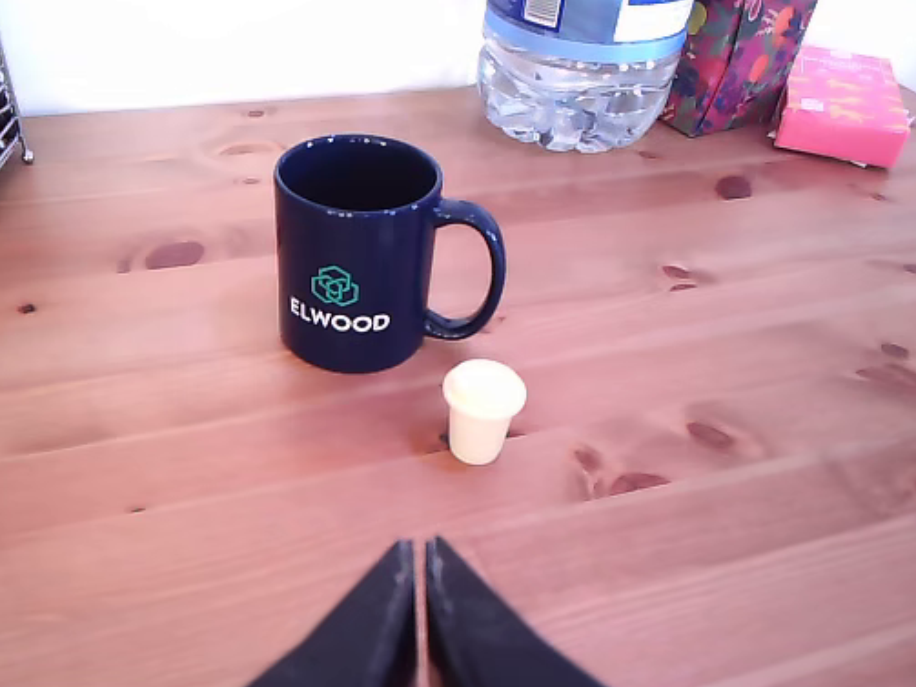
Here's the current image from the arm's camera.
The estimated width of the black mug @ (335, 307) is 0.111 meters.
